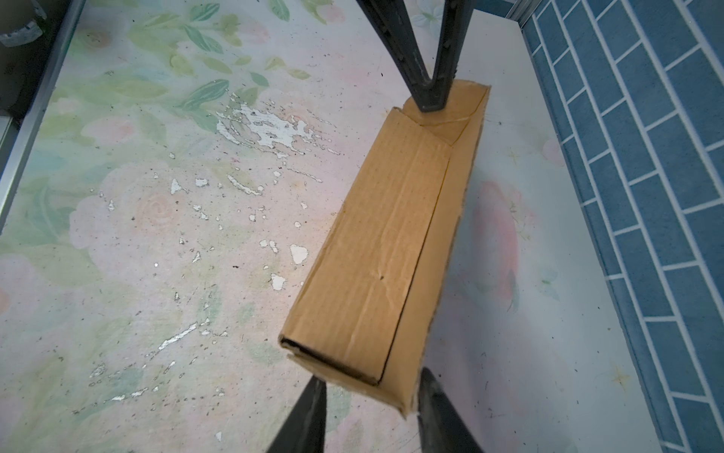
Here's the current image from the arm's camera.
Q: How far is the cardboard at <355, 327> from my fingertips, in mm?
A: 24 millimetres
